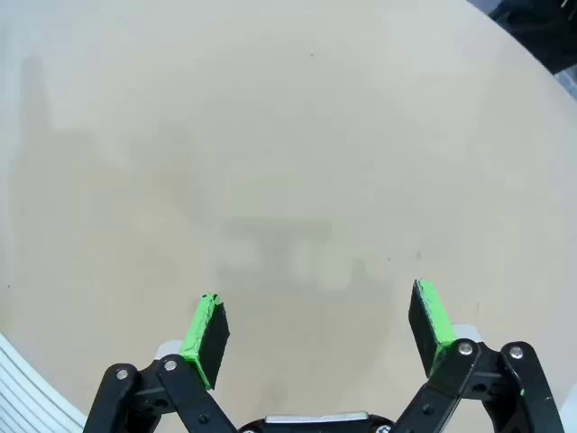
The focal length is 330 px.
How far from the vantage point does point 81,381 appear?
26.6 cm

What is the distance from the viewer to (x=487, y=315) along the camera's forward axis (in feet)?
0.850

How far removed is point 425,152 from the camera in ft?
0.917

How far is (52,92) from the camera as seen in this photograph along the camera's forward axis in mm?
319

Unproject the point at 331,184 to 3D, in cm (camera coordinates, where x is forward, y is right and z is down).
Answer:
(28.0, 4.1, -3.6)

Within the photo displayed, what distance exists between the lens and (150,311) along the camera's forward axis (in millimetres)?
273

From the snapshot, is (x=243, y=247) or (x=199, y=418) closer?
(x=199, y=418)

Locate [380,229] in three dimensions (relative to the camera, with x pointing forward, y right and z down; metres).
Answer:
(0.272, 0.083, 0.003)

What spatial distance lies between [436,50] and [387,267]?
24.1cm

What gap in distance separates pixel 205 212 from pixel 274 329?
11.7 centimetres

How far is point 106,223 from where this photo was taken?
11.37 inches

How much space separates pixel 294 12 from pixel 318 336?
33.2 cm

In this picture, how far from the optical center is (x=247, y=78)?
30.3cm

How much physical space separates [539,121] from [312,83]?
26.9cm

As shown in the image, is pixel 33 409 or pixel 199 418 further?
pixel 33 409

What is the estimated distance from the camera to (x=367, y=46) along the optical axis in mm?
298

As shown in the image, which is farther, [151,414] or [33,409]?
[33,409]

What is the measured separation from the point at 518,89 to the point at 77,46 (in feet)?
1.825

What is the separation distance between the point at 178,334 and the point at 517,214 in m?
0.342

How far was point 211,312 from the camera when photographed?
11.9 centimetres

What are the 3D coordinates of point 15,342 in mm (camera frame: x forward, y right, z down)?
(274, -313, 135)
